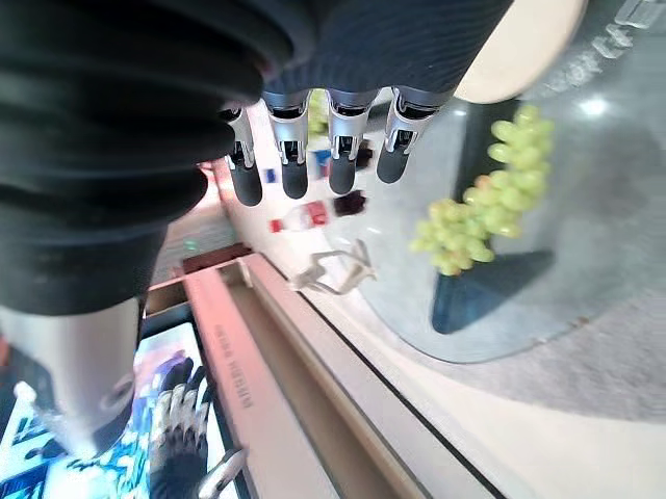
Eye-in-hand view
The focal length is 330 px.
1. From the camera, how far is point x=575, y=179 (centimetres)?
36.1
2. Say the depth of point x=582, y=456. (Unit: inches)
35.3
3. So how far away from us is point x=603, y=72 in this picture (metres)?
0.311
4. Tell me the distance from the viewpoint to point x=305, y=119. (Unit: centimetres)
14.8
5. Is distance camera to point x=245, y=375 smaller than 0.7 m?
nope
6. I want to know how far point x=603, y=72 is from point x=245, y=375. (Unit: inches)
69.3
